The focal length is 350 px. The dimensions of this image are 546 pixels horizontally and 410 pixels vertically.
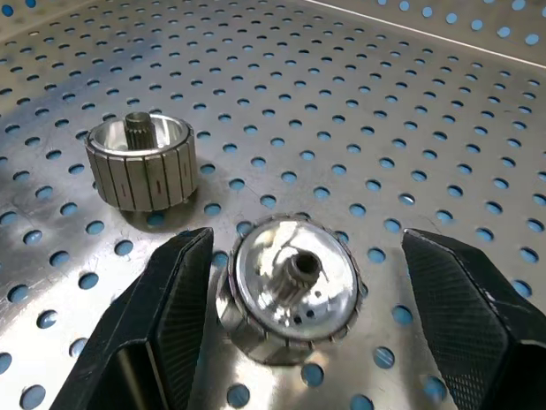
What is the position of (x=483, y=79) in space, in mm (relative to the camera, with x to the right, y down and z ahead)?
(117, -70, 193)

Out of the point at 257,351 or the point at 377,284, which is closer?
the point at 257,351

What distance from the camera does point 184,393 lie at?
0.074 meters

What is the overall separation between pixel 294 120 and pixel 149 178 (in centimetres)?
8.2

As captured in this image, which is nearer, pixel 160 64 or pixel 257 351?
pixel 257 351

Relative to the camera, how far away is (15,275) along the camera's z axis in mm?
110

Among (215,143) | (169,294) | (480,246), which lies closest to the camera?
(169,294)

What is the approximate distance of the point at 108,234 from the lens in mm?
122

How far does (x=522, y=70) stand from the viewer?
7.85 inches

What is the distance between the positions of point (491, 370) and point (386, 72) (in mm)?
169

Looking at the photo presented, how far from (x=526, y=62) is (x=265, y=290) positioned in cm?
22.0

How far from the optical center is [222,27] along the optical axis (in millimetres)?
223

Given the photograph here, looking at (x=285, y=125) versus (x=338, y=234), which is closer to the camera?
(x=338, y=234)

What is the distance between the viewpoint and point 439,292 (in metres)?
0.084

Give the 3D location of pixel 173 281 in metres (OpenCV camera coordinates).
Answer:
(-0.021, 0.016, 0.072)

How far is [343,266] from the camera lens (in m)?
0.090

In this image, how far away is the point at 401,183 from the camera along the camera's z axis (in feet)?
0.466

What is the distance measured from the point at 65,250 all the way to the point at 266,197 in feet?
0.241

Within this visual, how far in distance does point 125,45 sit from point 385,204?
179 mm

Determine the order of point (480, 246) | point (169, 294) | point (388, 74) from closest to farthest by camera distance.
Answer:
point (169, 294) < point (480, 246) < point (388, 74)

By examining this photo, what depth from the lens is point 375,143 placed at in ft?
0.516

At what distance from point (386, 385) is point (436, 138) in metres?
0.113

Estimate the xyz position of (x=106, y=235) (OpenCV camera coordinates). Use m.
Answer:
(-0.059, 0.011, 0.122)
